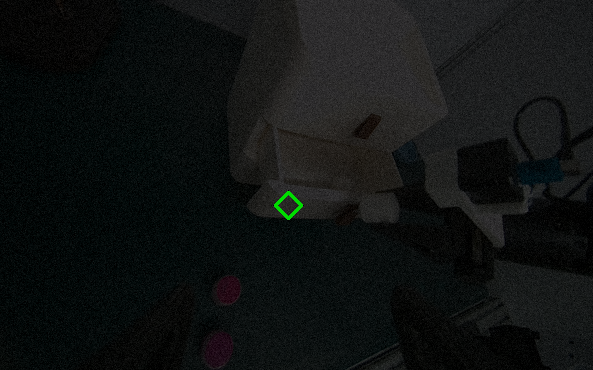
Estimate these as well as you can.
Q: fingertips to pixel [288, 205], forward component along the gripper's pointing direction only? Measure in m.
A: 0.141 meters in the pointing direction.
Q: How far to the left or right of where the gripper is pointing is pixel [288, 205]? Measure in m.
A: Close to 0.006 meters left.
